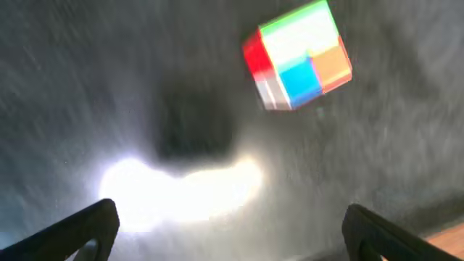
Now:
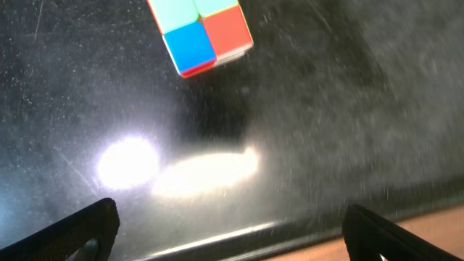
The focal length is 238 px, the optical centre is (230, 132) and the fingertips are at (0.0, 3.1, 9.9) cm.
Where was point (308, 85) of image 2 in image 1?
[374, 104]
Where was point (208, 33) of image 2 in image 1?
[315, 70]
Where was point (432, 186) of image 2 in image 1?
out of view
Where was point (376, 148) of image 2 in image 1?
[436, 155]
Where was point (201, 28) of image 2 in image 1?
[309, 67]
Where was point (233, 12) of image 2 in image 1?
[336, 48]
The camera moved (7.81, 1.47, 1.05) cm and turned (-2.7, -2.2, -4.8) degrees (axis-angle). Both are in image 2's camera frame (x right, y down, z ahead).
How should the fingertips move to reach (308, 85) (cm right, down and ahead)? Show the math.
Same point in image 1: (374, 104)
Lens distortion: small
With the camera's turn undone = (374, 104) rotated by (2.7, 2.2, 4.8) degrees = (390, 105)
Disparity in x = 390 - 308 = 82 px
Pixels from centre = 390 - 230 = 160 px
Depth = (focal length * move right - pixels from centre * move ahead) / disparity = (238 * 7.81 - 160 * 1.05) / 82 = (1858.78 - 168) / 82 = 1690.78 / 82 = 20.6 cm
Right of the camera = (x - centre x) * depth / focal length = (308 - 230) * 20.6 / 238 = 6.8 cm
Down from the camera = (y - centre y) * depth / focal length = (85 - 132) * 20.6 / 238 = -4.1 cm
From the fingertips = (right, down, depth) - fingertips = (6.8, -4.1, 20.6) - (0.0, 3.1, 9.9) = (6.8, -7.2, 10.7) cm
Would the fingertips close on that exact spot? no
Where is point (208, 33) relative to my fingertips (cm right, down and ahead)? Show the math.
Same point in image 1: (315, 70)
Lens distortion: small
With the camera's turn undone = (315, 70) rotated by (2.7, 2.2, 4.8) degrees = (332, 65)
Disparity in x = 332 - 208 = 124 px
Pixels from centre = 332 - 230 = 102 px
Depth = (focal length * move right - pixels from centre * move ahead) / disparity = (238 * 7.81 - 102 * 1.05) / 124 = (1858.78 - 107.1) / 124 = 1751.68 / 124 = 14.1 cm
Right of the camera = (x - centre x) * depth / focal length = (208 - 230) * 14.1 / 238 = -1.3 cm
Down from the camera = (y - centre y) * depth / focal length = (33 - 132) * 14.1 / 238 = -5.9 cm
From the fingertips = (right, down, depth) - fingertips = (-1.3, -5.9, 14.1) - (0.0, 3.1, 9.9) = (-1.3, -9.0, 4.2) cm
Would the fingertips close on that exact spot? no
